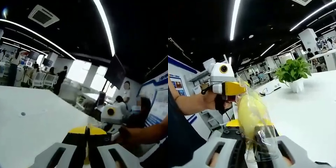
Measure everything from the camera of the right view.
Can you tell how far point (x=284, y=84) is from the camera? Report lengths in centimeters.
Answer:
About 108.2 cm.
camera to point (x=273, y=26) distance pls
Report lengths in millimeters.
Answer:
About 2722 mm.
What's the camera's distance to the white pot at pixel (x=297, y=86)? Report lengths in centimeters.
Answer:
About 62.3 cm.
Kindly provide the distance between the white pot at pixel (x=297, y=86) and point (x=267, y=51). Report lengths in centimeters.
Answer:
About 531.7 cm.
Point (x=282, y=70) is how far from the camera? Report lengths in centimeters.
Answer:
About 66.4 cm.
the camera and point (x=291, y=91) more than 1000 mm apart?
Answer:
No.
